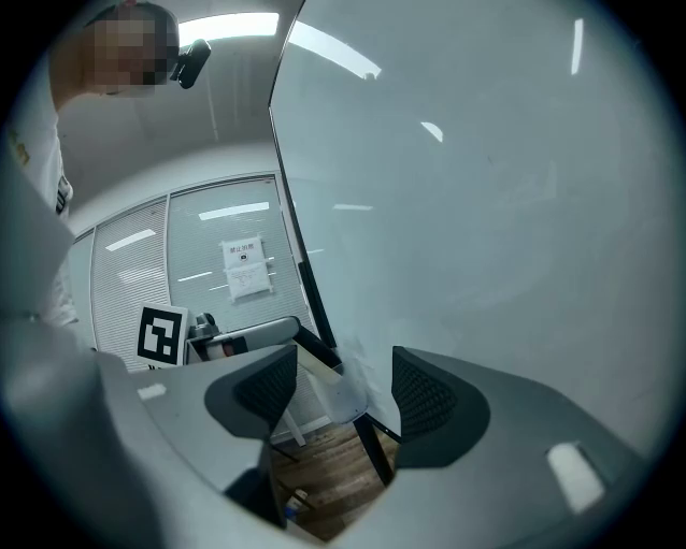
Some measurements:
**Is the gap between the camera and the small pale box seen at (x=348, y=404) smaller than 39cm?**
Yes.

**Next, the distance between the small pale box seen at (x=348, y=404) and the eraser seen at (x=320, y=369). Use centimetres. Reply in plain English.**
A string stretched from the small pale box seen at (x=348, y=404) to the eraser seen at (x=320, y=369) would measure 6.8cm.

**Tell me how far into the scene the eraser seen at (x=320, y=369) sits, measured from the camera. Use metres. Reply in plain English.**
The z-distance from the camera to the eraser seen at (x=320, y=369) is 0.193m.

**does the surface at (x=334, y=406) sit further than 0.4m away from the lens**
No.

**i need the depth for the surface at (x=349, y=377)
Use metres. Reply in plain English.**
In camera coordinates, the surface at (x=349, y=377) has a depth of 0.203m.

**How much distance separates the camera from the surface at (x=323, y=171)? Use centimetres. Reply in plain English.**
The range from the camera to the surface at (x=323, y=171) is 18.3cm.

